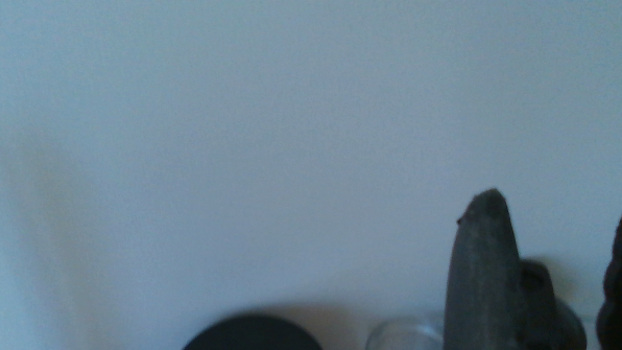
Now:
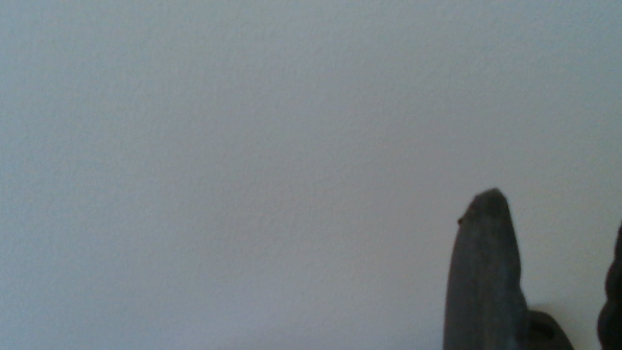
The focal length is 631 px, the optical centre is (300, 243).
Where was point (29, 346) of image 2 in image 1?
[185, 284]
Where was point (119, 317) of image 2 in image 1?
[241, 268]
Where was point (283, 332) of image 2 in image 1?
[348, 277]
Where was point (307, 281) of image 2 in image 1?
[366, 245]
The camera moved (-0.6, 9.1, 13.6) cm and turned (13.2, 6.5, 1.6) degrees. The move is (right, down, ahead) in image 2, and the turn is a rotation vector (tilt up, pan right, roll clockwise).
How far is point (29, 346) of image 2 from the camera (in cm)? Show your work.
Match in image 1: (185, 284)
Lens distortion: small
Without the rotation = (185, 284) rotated by (-13.2, -6.5, -1.6) degrees = (105, 443)
Shift in y = 443 − 346 = 97 px
Pixels from centre = 443 − 243 = 200 px
Depth = (focal length × move down − pixels from centre × move ahead) ÷ shift = (631 × 9.1 − 200 × 13.6) ÷ 97 = (5742.1 − 2720) ÷ 97 = 3022.1 ÷ 97 = 31.2 cm
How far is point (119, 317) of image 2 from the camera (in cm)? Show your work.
Match in image 1: (241, 268)
Lens distortion: small
Without the rotation = (241, 268) rotated by (-13.2, -6.5, -1.6) degrees = (167, 422)
Shift in y = 422 − 317 = 105 px
Pixels from centre = 422 − 243 = 179 px
Depth = (focal length × move down − pixels from centre × move ahead) ÷ shift = (631 × 9.1 − 179 × 13.6) ÷ 105 = (5742.1 − 2434.4) ÷ 105 = 3307.7 ÷ 105 = 31.5 cm
